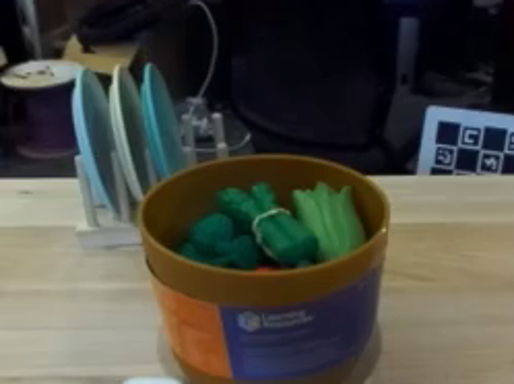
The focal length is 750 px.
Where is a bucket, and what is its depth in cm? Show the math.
Pixel: (269, 329)
Endpoints: (153, 282), (378, 282)
Span in pixels = 378 - 153 = 225 px
Real span ≈ 12.0 cm
Depth = focal length · real span / span in pixels = 750 · 12.0 / 225 = 40.0 cm
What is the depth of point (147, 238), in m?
0.385
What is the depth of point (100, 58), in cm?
302.9
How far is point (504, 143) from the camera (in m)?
1.645
